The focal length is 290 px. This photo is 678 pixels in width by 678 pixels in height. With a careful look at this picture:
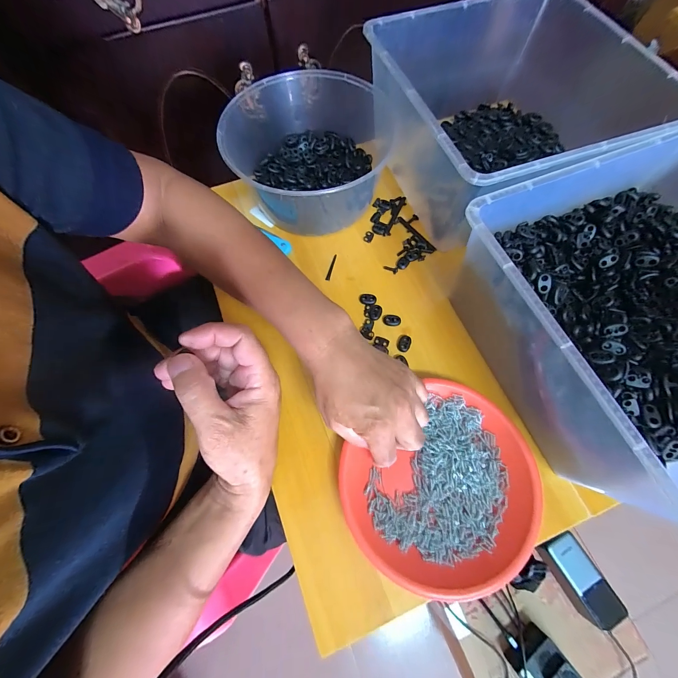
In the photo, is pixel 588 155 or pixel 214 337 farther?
pixel 588 155

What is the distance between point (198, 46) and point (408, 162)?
344 mm

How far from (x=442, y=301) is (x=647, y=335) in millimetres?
207

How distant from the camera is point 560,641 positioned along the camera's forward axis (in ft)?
1.568

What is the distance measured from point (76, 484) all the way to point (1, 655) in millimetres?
83

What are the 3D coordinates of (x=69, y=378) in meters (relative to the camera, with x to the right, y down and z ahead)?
(-0.201, 0.030, 0.218)

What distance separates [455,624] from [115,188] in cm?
74.9

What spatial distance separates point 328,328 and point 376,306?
146 millimetres

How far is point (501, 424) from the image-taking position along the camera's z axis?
31.6cm

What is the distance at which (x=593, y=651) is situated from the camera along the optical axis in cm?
47.2

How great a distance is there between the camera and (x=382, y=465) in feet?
0.870

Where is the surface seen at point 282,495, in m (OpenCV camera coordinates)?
(-0.062, 0.172, 0.321)

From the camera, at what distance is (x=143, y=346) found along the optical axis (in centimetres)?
34.0

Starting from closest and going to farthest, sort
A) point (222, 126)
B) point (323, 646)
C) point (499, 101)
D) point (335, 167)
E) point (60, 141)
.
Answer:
point (60, 141), point (323, 646), point (222, 126), point (335, 167), point (499, 101)

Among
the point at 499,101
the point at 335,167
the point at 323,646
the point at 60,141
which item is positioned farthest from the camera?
the point at 499,101

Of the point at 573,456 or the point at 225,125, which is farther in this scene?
the point at 225,125

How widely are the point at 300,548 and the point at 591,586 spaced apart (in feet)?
1.633

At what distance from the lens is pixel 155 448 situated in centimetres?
32.8

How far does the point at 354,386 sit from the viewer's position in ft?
0.801

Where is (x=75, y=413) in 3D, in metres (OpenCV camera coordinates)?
(-0.193, 0.055, 0.215)

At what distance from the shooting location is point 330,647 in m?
0.262

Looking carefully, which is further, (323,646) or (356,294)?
(356,294)

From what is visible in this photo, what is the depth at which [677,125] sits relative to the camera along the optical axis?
0.301 m
